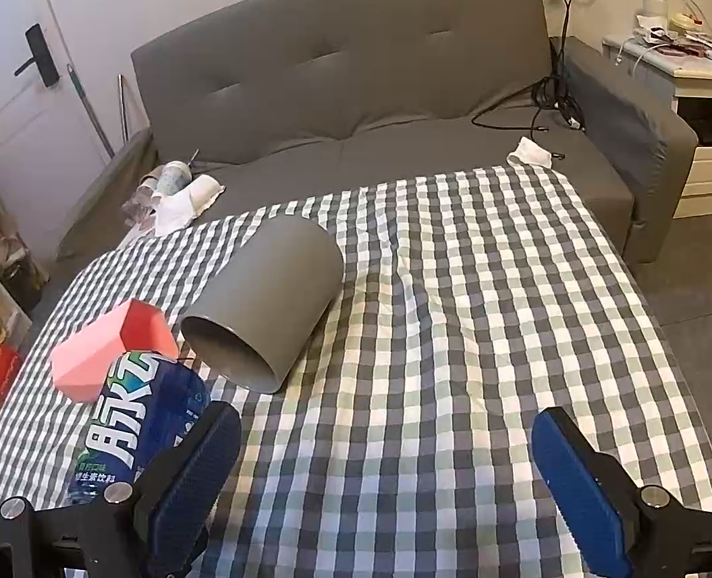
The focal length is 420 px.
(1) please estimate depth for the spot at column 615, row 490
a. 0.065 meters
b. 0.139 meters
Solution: a
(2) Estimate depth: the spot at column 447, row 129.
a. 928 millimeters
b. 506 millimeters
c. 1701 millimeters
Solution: a
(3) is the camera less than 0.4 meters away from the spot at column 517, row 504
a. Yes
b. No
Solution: a
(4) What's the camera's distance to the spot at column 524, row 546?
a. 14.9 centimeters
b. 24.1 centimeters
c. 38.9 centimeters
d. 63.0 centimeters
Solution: a
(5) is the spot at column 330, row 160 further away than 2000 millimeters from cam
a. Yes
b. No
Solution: b
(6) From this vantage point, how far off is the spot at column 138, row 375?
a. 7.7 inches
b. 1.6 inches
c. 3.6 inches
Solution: a
